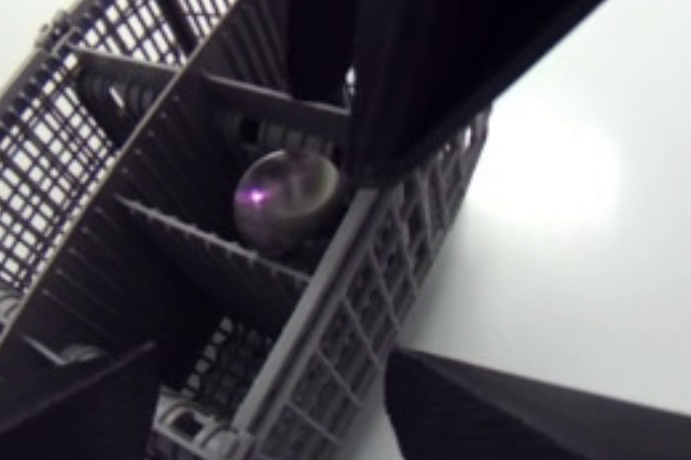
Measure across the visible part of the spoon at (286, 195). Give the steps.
True span ≈ 2.3 cm
Edges: (266, 154), (308, 240)
Span in pixels = √((308 − 266)² + (240 − 154)²) = 96 px
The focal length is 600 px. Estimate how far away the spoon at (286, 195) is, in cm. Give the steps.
Distance = focal length × true span / span in pixels = 600 × 2.3 / 96 = 14.4 cm
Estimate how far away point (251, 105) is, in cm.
19.1
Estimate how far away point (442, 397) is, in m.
0.08
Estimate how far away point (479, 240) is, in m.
0.26
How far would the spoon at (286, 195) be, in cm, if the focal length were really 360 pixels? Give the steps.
Distance = focal length × true span / span in pixels = 360 × 2.3 / 96 = 8.6 cm
